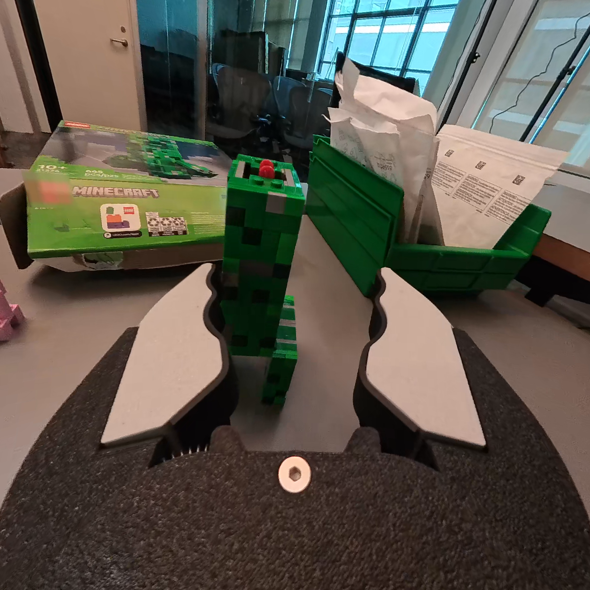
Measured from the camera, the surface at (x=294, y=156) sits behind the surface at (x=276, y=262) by 3.105 m.
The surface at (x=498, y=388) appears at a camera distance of 0.070 m.
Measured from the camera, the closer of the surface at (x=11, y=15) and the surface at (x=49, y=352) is the surface at (x=49, y=352).
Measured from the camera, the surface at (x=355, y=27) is 4.273 m away.
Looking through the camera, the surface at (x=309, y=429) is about 0.188 m away.
